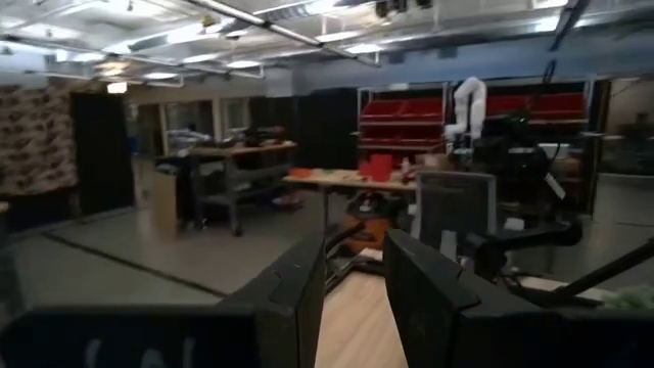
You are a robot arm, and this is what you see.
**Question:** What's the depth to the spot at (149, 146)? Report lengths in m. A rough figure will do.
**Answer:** about 5.36 m

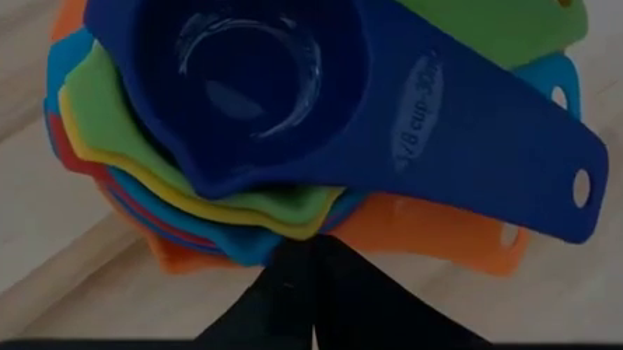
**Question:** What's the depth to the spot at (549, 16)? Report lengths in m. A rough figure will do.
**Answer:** about 0.12 m

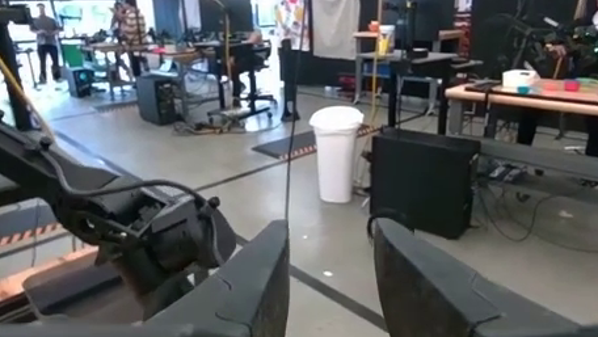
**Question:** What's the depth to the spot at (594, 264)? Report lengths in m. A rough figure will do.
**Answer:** about 2.27 m

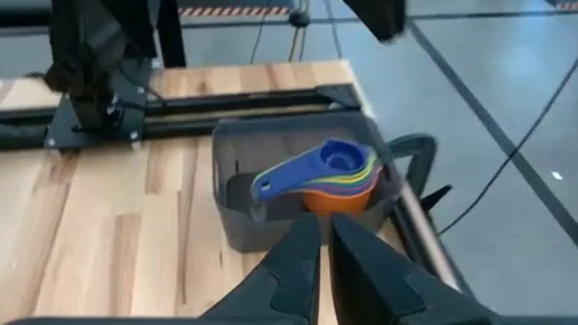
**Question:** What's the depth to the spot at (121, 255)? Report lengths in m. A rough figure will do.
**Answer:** about 0.46 m

